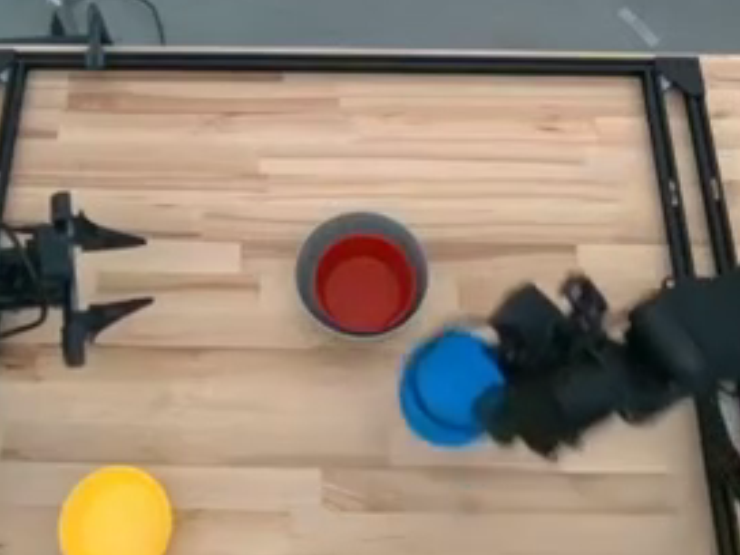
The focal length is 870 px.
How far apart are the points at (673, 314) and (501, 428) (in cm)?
19.8
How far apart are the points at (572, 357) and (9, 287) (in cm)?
54.8
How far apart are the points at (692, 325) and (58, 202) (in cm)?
62.3
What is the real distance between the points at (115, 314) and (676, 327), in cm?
54.1
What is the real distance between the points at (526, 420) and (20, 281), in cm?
50.9
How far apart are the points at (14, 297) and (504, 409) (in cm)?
48.9
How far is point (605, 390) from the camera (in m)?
0.68
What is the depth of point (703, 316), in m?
0.66
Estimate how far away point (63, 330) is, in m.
0.87
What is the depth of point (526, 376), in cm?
81.4
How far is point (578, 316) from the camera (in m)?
0.84
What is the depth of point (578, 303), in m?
0.83
